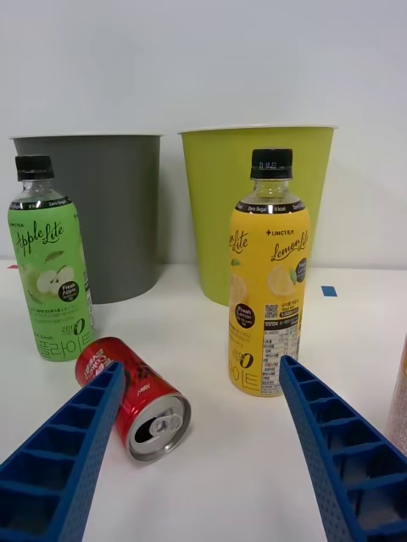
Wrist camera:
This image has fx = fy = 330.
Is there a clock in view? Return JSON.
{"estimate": false}

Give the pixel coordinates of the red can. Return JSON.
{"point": [136, 398]}

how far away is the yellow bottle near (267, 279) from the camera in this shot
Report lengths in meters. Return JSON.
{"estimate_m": 0.252}

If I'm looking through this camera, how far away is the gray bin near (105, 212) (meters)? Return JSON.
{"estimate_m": 0.430}

